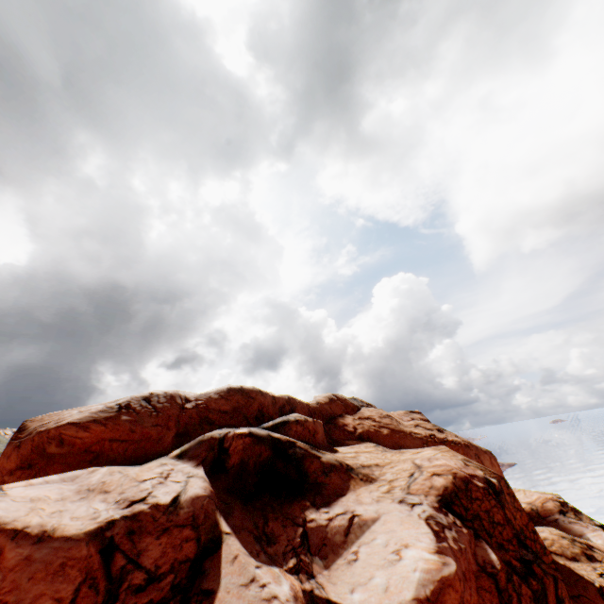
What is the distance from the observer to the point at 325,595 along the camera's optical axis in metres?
11.7

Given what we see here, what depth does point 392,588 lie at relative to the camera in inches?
439

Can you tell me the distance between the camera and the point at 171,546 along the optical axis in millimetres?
12531

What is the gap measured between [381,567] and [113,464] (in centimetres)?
1798

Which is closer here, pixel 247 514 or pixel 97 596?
pixel 97 596

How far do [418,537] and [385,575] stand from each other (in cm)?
230

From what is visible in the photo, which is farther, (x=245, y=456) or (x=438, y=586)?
(x=245, y=456)

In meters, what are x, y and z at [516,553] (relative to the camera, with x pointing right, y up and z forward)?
(10.18, -11.93, 14.32)

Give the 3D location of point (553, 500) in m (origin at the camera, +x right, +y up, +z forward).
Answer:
(29.62, -23.39, 35.56)

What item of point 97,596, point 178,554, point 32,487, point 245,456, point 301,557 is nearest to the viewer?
point 97,596

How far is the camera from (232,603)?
10.7m

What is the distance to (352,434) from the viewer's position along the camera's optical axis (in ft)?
96.8

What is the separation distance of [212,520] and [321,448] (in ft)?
34.8

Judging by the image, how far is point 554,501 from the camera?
3544 cm

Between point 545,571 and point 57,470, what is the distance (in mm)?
27652

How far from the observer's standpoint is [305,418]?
82.1ft

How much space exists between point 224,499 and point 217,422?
8620mm

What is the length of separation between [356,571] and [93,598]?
32.4ft

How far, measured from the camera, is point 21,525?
430 inches

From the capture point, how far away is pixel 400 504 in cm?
1609

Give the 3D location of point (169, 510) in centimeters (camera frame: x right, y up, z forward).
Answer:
(-597, -936, 1359)

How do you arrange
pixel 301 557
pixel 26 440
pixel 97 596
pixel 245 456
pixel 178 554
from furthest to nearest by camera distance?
pixel 26 440 > pixel 245 456 > pixel 301 557 > pixel 178 554 > pixel 97 596

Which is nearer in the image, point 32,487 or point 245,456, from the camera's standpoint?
point 32,487
